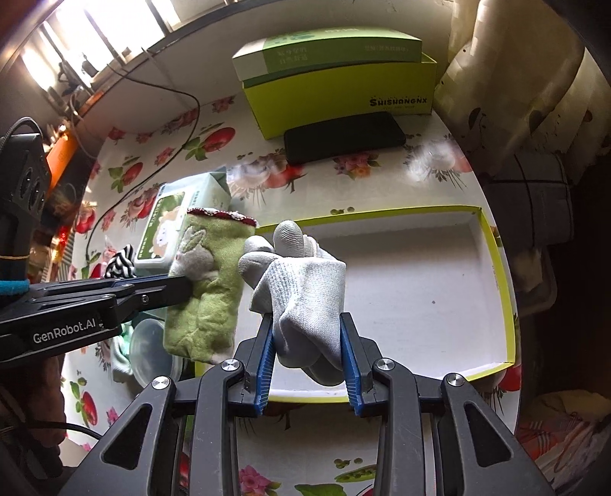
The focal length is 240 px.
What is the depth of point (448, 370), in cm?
16.3
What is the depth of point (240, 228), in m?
0.159
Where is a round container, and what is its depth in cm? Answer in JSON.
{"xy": [149, 359], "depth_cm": 17.2}
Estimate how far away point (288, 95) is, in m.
0.259
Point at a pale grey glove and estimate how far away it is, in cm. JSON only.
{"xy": [296, 279], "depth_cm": 10.4}
